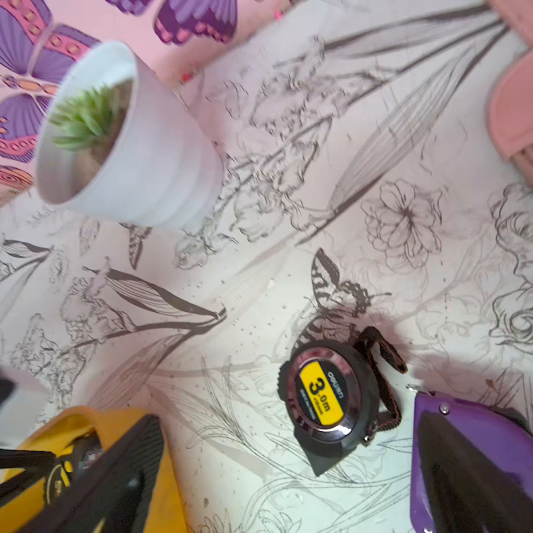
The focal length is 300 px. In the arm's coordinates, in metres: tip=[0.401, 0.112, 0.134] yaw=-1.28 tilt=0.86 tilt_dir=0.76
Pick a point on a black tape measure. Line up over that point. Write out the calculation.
Black tape measure: at (334, 387)
Going straight down, the gripper lands at: (362, 398)
Offset right in the picture ~ -0.017 m
Offset up in the picture ~ 0.004 m
Picture right, in the arm's axes = (cos(yaw), sin(yaw)) = (cos(-1.28), sin(-1.28)) = (0.287, -0.958)
Picture up, in the arm's axes = (-sin(yaw), cos(yaw)) = (0.958, 0.287)
Move = offset right * picture right + offset up * picture up = -0.017 * (0.287, -0.958) + 0.004 * (0.958, 0.287) = (-0.001, 0.017) m
Target = tip + move = (0.401, 0.112) + (-0.001, 0.017) = (0.400, 0.129) m
Length of the move = sqrt((-0.001)**2 + 0.017**2) = 0.017 m
Lined up to begin with (within 0.02 m)? 0.017 < 0.02, so yes
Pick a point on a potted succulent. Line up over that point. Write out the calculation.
Potted succulent: at (129, 163)
Going straight down, the gripper lands at: (362, 398)
Offset right in the picture ~ -0.135 m
Offset up in the picture ~ 0.139 m
Picture right, in the arm's axes = (cos(yaw), sin(yaw)) = (cos(-1.28), sin(-1.28)) = (0.287, -0.958)
Picture up, in the arm's axes = (-sin(yaw), cos(yaw)) = (0.958, 0.287)
Move = offset right * picture right + offset up * picture up = -0.135 * (0.287, -0.958) + 0.139 * (0.958, 0.287) = (0.094, 0.169) m
Target = tip + move = (0.401, 0.112) + (0.094, 0.169) = (0.495, 0.281) m
Length of the move = sqrt(0.094**2 + 0.169**2) = 0.193 m
Lined up to begin with (within 0.02 m)? 0.193 >= 0.02, so no
